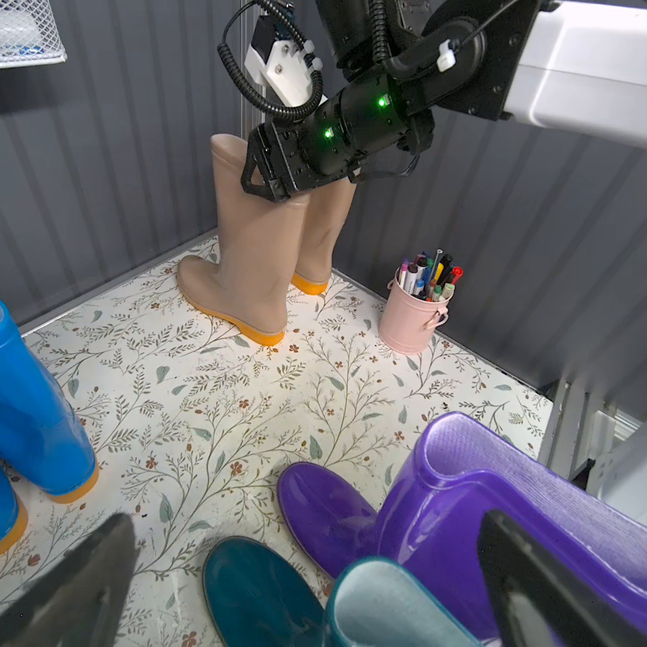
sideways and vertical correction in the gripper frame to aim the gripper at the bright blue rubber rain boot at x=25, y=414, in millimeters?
227 millimeters to the left, 108 millimeters down.
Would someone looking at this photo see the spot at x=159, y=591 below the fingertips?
Yes.
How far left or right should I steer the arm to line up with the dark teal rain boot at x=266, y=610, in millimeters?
33 millimeters to the left.
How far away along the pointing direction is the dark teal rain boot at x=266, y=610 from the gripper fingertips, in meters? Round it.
Around 0.12 meters.
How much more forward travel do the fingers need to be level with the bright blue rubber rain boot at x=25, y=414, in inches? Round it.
Around 7 inches.
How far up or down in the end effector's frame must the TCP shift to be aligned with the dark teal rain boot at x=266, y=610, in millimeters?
276 millimeters down.
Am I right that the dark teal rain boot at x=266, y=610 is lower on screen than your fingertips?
Yes.
